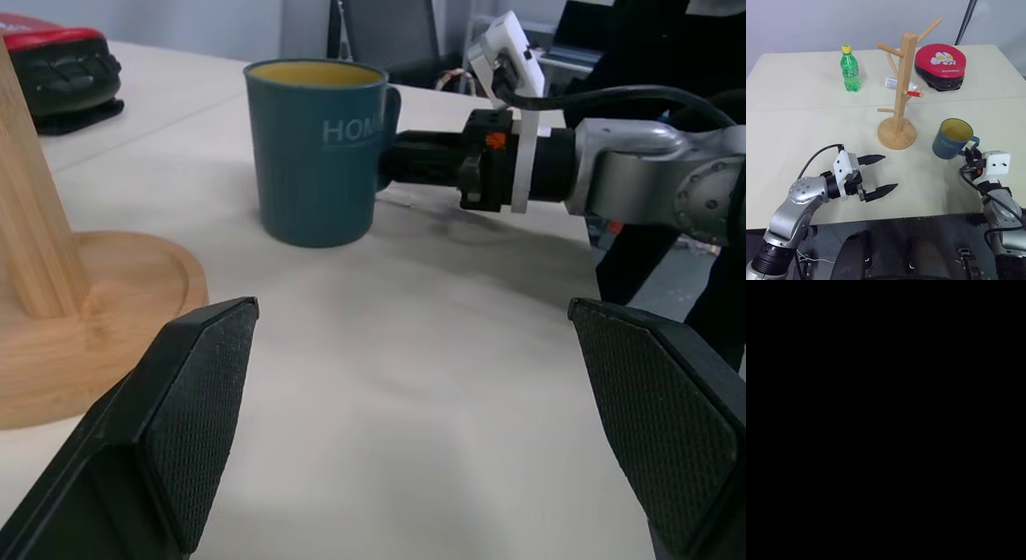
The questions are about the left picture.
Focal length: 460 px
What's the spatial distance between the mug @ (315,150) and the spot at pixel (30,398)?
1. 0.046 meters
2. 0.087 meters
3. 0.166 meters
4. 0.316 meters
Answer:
3
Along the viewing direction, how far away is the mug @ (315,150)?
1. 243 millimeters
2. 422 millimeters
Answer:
1
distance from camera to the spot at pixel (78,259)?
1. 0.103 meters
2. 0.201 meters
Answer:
2
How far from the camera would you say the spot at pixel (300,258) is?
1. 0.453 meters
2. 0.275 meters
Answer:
2
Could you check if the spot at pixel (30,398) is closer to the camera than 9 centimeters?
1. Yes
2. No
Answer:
2
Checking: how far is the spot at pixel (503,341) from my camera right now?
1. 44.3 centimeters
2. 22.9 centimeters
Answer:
2
